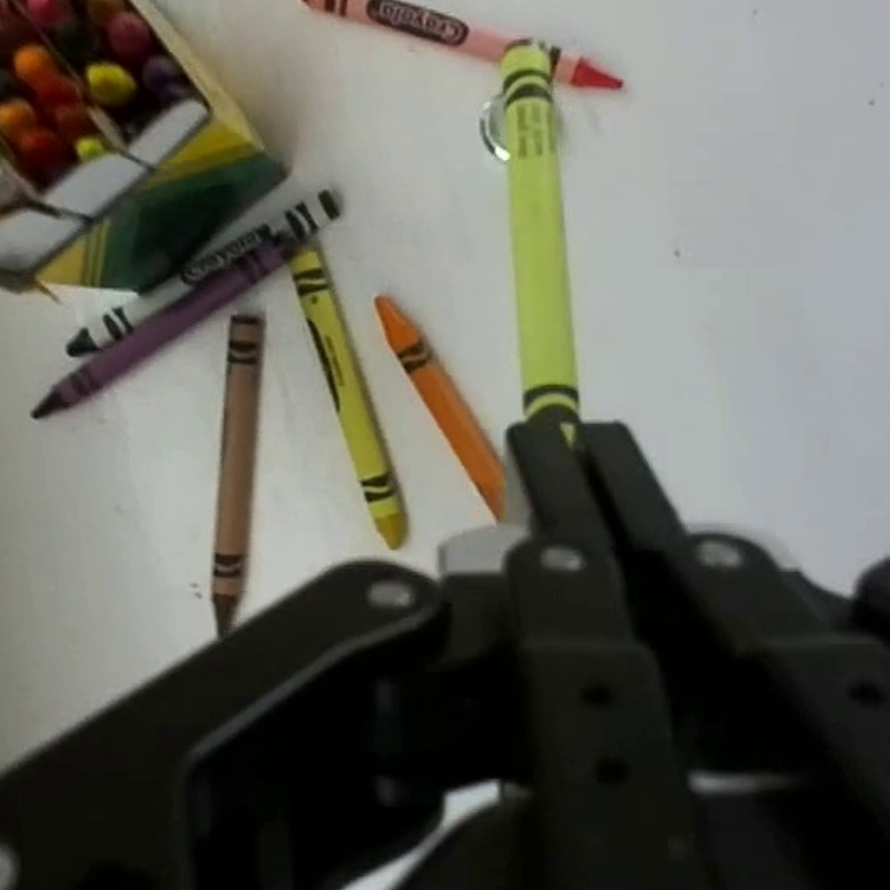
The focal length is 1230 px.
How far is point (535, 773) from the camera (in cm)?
8.8
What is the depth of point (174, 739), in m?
0.098
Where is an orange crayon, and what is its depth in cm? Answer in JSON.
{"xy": [407, 345], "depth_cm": 34.0}
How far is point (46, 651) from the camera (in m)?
0.363
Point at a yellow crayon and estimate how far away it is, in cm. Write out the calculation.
Location: (312, 273)
Opposite edges: (301, 247), (399, 546)
Span in the image = √((399 - 301)² + (546 - 247)²) = 315 px
Real span ≈ 8.7 cm
Depth = focal length × real span / span in the image = 1230 × 8.7 / 315 = 34.0 cm
